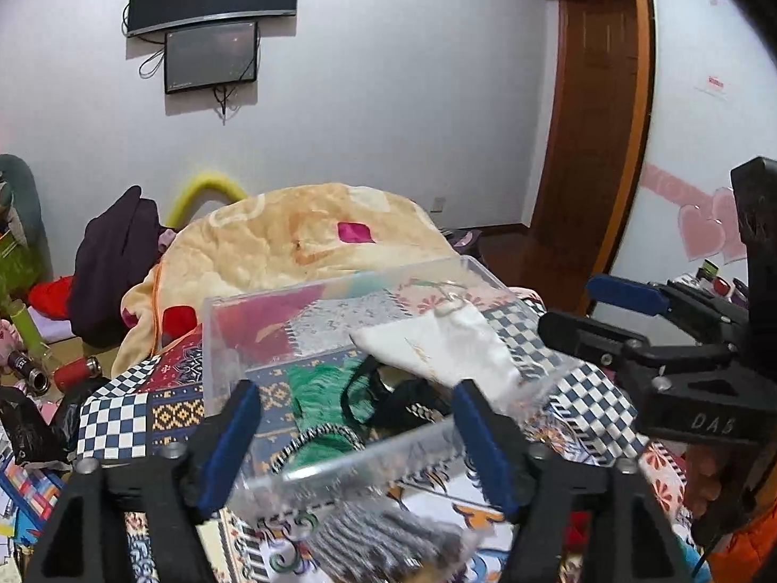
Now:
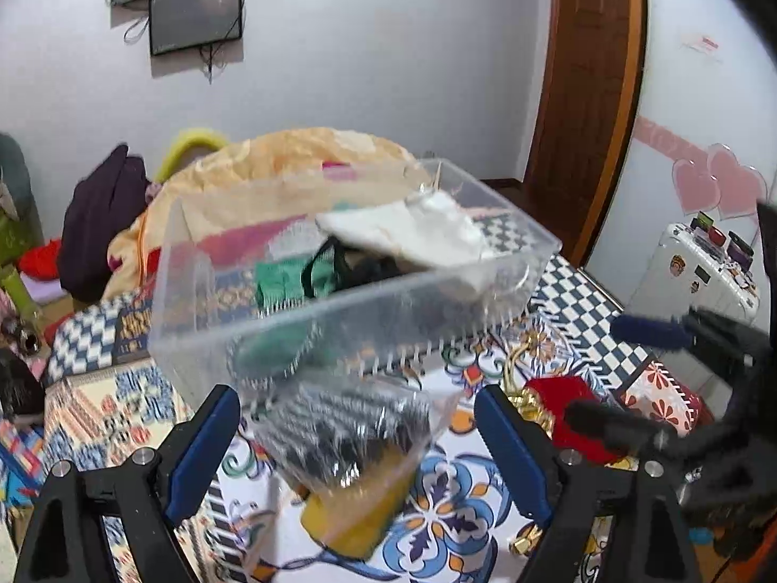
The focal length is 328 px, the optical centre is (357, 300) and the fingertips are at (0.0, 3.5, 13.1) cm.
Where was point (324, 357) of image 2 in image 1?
[362, 476]
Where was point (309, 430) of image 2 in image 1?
[362, 555]
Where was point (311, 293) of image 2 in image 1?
[348, 411]
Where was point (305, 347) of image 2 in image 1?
[348, 472]
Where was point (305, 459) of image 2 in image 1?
[360, 578]
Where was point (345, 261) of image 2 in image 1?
[382, 382]
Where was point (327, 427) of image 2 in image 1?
[378, 554]
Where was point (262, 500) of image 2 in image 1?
out of view
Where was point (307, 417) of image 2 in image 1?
[358, 542]
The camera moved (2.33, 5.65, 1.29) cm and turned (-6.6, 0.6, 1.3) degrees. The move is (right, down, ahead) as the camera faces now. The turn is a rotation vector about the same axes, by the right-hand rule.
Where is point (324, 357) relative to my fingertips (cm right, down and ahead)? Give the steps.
In image 1: (362, 476)
Lens distortion: too large to triangulate
Estimated depth ≈ 18.1 cm
Right of the camera = (x − centre x) × depth / focal length = (324 − 357) × 18.1 / 328 = -1.8 cm
Down from the camera = (y − centre y) × depth / focal length = (357 − 300) × 18.1 / 328 = 3.1 cm
From the fingertips = (right, down, depth) − fingertips = (-1.8, 3.1, 18.1) − (0.0, 3.5, 13.1) = (-1.8, -0.4, 5.0) cm
Between the fingers? no
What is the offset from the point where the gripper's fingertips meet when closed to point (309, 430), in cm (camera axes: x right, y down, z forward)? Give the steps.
In image 1: (362, 555)
Lens distortion: too large to triangulate
Estimated depth ≈ 12.5 cm
Right of the camera ≈ -2.0 cm
Down from the camera ≈ 5.3 cm
From the fingertips = (right, down, depth) − fingertips = (-2.0, 5.3, 12.5) − (0.0, 3.5, 13.1) = (-2.0, 1.8, -0.6) cm
Between the fingers? maybe
